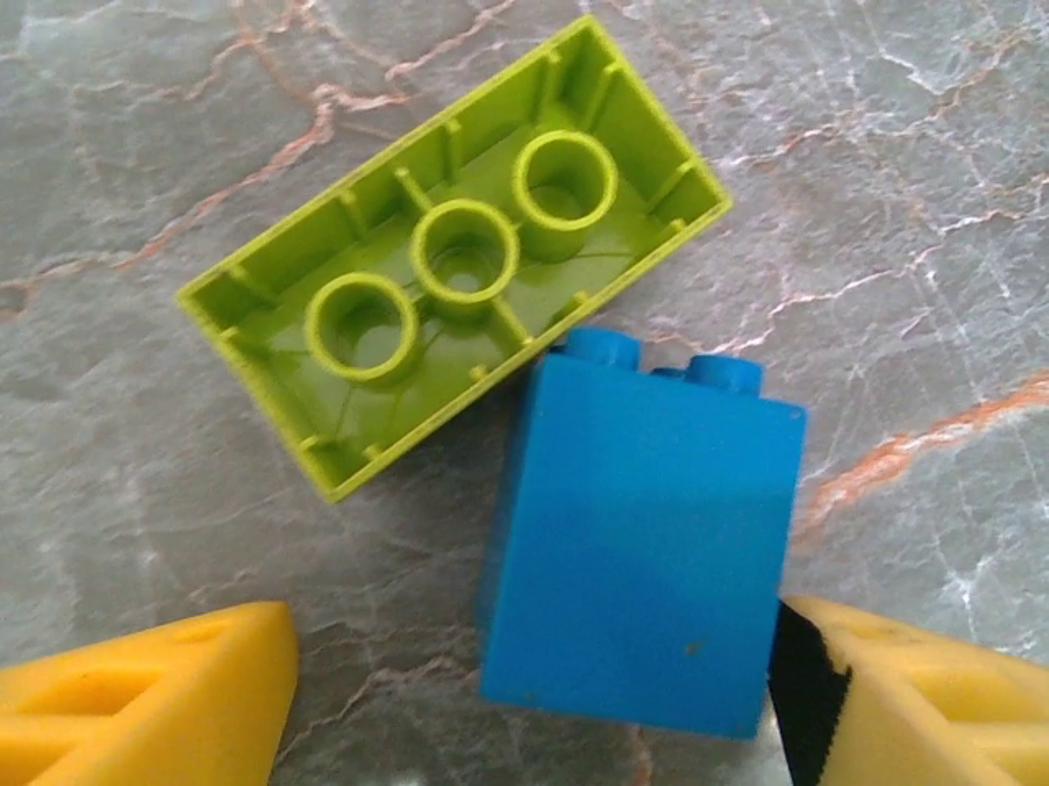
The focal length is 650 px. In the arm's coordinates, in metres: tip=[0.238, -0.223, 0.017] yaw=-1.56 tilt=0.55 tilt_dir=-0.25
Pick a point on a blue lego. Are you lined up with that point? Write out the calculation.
Blue lego: at (628, 605)
Going straight down, the gripper lands at: (524, 633)
Gap right in the picture ≈ 0.008 m
Gap up in the picture ≈ 0.009 m
Picture right, in the arm's axes = (cos(yaw), sin(yaw)) = (cos(-1.56), sin(-1.56)) = (0.011, -1.000)
Picture up, in the arm's axes = (-sin(yaw), cos(yaw)) = (1.000, 0.011)
Move = gap right × picture right + gap up × picture up = 0.008 × (0.011, -1.000) + 0.009 × (1.000, 0.011) = (0.009, -0.008) m
New position = tip + move = (0.238, -0.223) + (0.009, -0.008) = (0.247, -0.231) m
Distance to move = √(0.009² + (-0.008)²) = 0.012 m
Lined up (within 0.02 m)? 0.012 < 0.02, so yes
